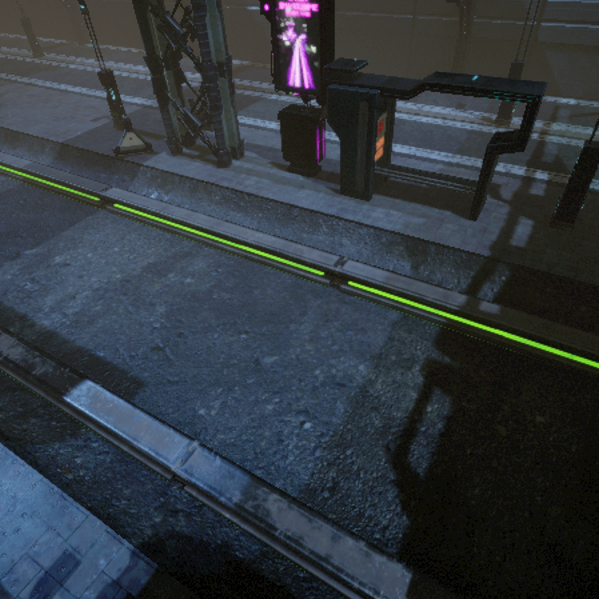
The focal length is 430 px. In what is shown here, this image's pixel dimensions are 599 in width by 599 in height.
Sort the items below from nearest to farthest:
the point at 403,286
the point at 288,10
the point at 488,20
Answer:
the point at 403,286 < the point at 288,10 < the point at 488,20

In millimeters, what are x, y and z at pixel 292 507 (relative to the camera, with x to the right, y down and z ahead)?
(-113, 3563, 7426)

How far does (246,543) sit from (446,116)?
18924 millimetres

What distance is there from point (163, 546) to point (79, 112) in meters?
22.2

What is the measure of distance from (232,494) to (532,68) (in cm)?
2339

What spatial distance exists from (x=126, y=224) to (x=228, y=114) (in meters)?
5.60

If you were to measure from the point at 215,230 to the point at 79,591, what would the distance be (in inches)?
393

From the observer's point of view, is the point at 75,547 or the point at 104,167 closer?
the point at 75,547

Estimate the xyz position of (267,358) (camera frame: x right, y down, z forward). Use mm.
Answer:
(-805, 1470, 10812)

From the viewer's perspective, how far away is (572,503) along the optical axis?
7941 mm

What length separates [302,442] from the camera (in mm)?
9093

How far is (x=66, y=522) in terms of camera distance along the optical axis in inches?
279

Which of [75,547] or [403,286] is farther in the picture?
[403,286]

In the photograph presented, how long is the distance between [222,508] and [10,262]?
38.1ft

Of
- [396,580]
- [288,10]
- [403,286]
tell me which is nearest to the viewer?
[396,580]

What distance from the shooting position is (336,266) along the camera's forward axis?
12248mm

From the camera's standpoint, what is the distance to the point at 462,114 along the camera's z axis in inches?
771

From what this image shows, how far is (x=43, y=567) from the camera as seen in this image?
6621mm

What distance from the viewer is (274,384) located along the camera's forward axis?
10207mm

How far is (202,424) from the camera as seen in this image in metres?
9.52

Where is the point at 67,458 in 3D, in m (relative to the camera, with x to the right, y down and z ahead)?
(-4.65, 3.17, 8.69)

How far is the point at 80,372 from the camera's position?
387 inches

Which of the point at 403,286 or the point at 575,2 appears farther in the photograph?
the point at 575,2
